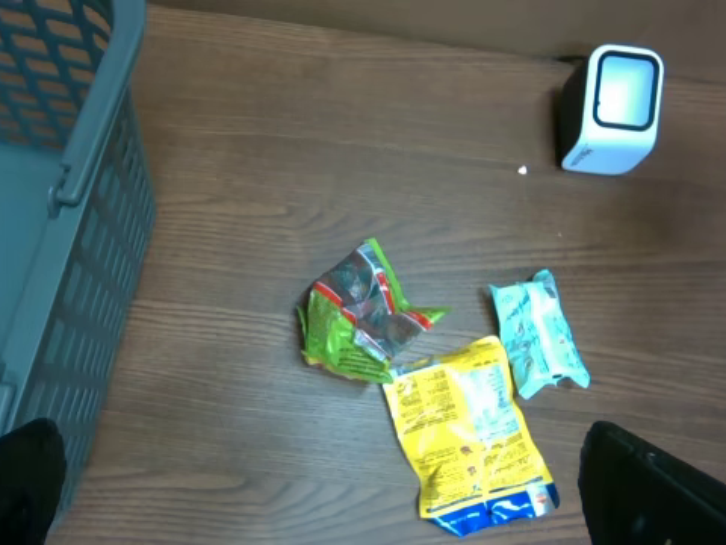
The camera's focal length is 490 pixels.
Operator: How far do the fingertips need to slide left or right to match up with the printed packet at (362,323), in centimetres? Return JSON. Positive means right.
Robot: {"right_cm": 4}
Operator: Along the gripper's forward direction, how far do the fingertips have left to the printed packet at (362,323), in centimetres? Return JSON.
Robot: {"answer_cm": 33}
